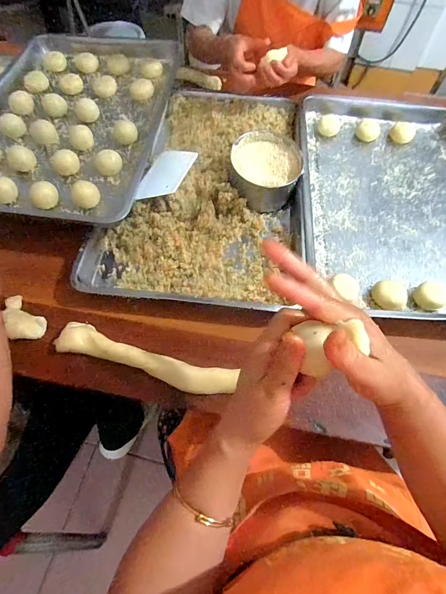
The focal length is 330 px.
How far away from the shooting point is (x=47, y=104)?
71.5cm

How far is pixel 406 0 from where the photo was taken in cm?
174.9

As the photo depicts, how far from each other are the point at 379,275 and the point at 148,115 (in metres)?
0.594

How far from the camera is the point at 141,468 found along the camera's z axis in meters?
1.024

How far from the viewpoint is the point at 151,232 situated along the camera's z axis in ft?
2.000

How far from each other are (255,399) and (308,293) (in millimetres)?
101

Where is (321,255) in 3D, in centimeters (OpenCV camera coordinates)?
(18.3, -7.8, 61.0)

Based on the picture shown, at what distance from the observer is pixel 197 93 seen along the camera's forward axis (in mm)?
802

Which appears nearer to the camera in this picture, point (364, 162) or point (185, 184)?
point (185, 184)

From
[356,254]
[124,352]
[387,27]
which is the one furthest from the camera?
[387,27]

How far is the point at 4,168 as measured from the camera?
654 millimetres

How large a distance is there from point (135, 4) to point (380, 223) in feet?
5.212

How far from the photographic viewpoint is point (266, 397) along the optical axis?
0.273m

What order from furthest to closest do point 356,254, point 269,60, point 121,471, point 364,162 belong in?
point 121,471, point 364,162, point 269,60, point 356,254

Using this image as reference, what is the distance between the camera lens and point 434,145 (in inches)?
31.41

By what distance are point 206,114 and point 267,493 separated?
769 millimetres

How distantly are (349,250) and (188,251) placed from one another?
304 mm

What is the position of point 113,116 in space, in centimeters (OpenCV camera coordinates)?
(-24.8, -40.9, 74.1)

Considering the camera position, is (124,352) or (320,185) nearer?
(124,352)

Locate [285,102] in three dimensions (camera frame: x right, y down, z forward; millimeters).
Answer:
(154, -480, 812)

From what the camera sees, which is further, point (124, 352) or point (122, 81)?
point (122, 81)

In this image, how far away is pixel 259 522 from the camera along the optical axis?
1.253 feet

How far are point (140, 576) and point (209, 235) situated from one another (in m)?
0.506
